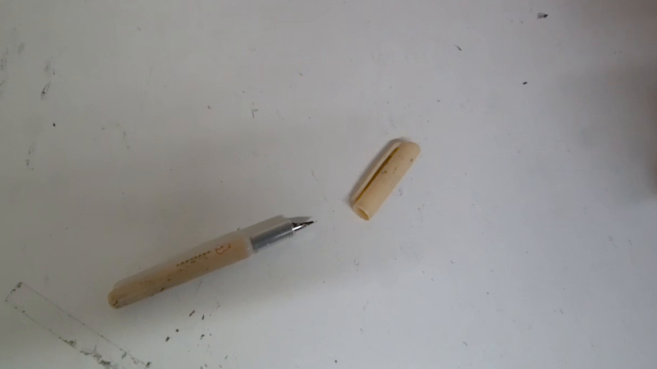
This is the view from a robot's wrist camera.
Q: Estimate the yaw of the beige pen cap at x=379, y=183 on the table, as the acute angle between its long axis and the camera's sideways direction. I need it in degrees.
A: roughly 49°
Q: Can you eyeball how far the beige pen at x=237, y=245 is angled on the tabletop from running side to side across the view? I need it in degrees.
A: roughly 23°
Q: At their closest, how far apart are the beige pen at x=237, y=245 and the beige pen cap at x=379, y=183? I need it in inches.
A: roughly 1.1 in
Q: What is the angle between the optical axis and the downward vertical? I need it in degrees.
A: roughly 20°
